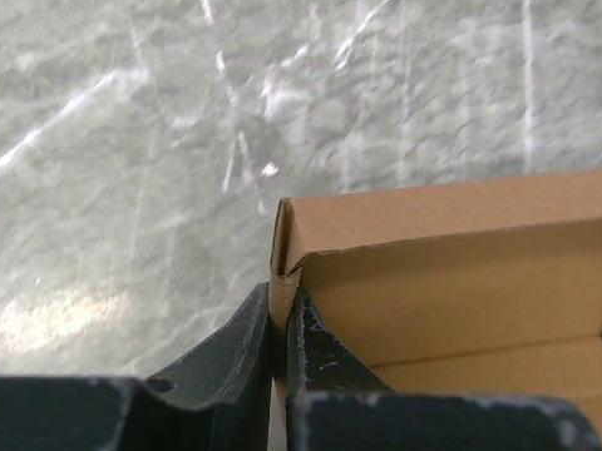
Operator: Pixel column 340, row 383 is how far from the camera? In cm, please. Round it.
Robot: 8 centimeters
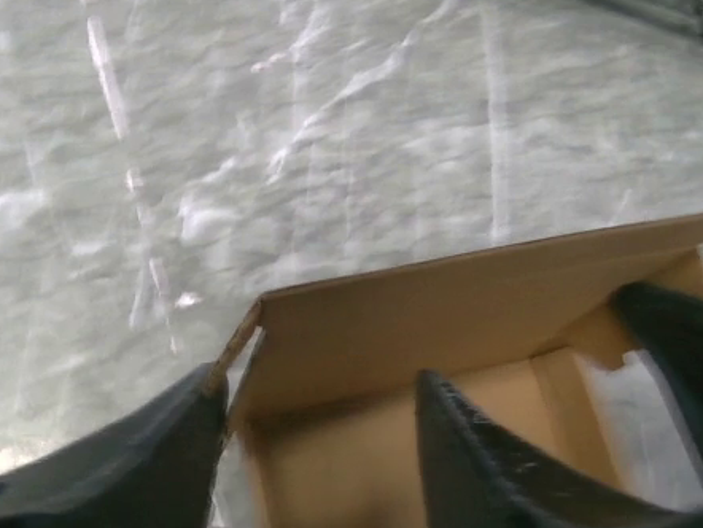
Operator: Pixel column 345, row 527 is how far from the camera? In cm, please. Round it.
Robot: 23 centimeters
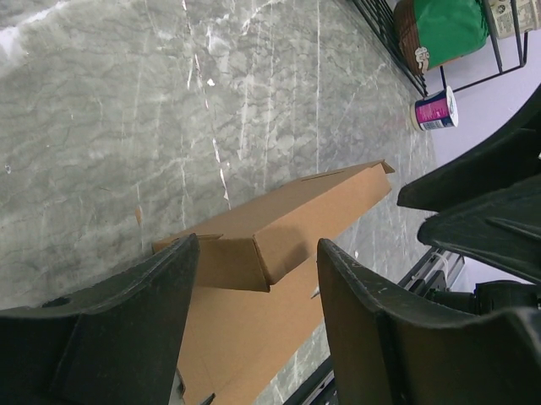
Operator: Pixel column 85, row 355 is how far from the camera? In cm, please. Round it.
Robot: 6 centimeters
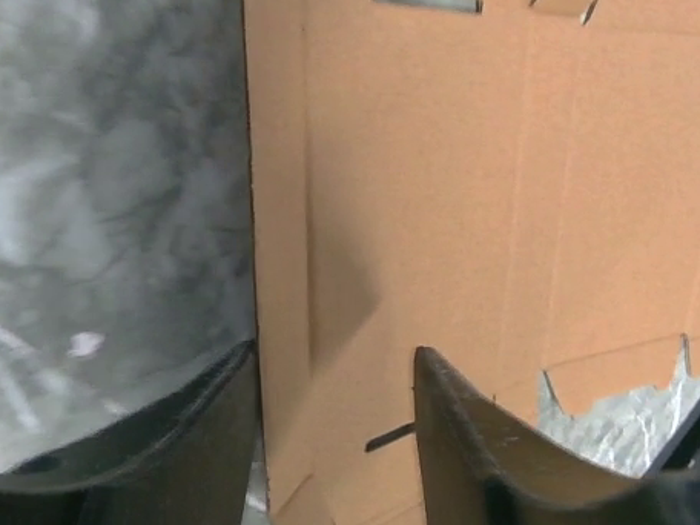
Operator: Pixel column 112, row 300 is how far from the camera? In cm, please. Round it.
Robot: 14 centimeters
